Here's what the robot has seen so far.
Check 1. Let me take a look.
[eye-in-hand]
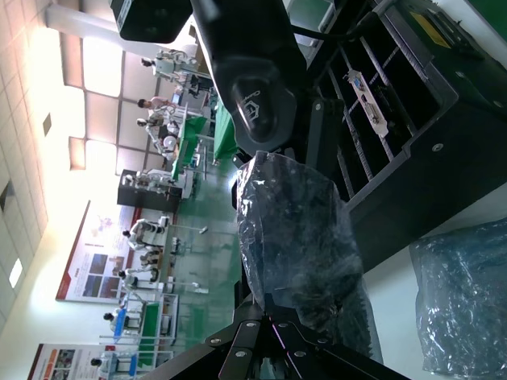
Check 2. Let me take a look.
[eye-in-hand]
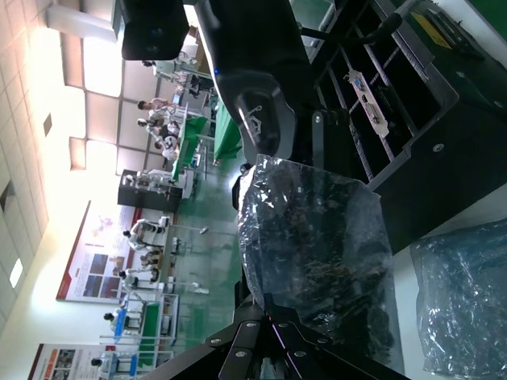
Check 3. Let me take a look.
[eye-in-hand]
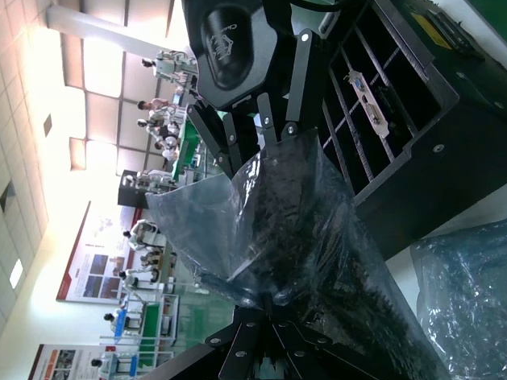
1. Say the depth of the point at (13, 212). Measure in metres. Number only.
5.65
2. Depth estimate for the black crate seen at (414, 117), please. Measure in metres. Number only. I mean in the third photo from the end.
0.36
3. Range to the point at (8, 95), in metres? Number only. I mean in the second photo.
4.78
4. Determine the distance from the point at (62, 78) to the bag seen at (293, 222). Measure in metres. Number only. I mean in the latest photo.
7.73
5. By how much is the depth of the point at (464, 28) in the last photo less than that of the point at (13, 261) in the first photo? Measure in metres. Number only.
5.59
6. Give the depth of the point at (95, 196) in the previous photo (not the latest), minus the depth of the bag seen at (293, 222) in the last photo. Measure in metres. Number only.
8.05
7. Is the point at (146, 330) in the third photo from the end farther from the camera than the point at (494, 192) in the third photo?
yep
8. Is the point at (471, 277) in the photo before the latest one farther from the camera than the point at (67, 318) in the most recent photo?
nope
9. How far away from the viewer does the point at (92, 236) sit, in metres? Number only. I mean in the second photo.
7.71
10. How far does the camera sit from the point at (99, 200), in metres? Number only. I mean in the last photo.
8.23
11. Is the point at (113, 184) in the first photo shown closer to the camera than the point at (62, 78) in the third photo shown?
nope
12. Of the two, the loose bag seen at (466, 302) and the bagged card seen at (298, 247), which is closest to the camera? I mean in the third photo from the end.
bagged card
